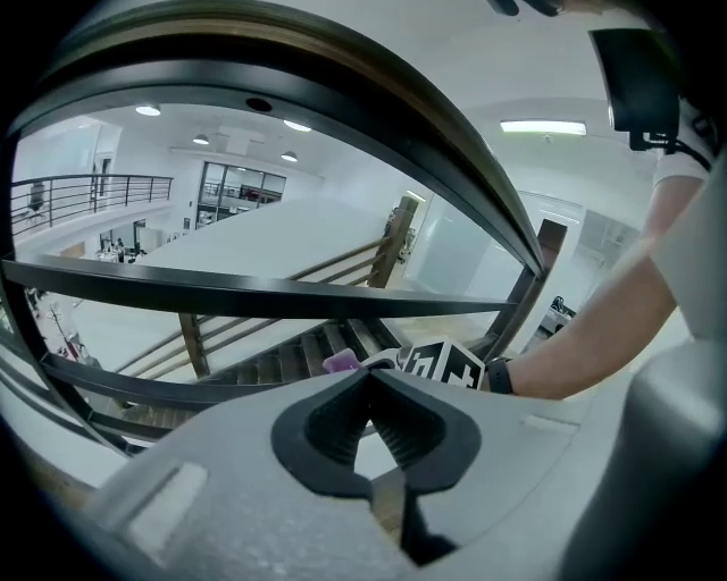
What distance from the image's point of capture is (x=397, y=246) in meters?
1.835

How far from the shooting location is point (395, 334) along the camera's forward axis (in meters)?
1.571

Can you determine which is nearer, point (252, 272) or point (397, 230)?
point (252, 272)

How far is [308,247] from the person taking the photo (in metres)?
1.566

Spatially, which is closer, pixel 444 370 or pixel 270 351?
pixel 444 370

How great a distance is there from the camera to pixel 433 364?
6.85 inches

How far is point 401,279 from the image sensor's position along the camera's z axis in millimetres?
3538

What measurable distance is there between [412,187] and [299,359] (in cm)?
332.3

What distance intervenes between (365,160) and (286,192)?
14.328ft

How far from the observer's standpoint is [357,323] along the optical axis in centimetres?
180.3

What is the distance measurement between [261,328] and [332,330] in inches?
29.83

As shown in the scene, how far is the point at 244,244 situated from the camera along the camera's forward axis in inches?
51.59

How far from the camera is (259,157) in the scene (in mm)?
4598

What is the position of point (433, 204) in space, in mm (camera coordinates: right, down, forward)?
(1361, -1657, 3187)

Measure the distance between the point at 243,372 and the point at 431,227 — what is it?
3.929 m

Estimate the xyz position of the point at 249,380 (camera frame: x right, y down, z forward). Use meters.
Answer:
(-1.186, 0.964, 1.421)

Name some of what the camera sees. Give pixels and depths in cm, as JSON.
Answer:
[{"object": "cloth", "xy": [339, 364], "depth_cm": 24.7}]

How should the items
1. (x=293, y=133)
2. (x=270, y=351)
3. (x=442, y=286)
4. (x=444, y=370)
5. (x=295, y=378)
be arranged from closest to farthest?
(x=444, y=370)
(x=295, y=378)
(x=270, y=351)
(x=442, y=286)
(x=293, y=133)
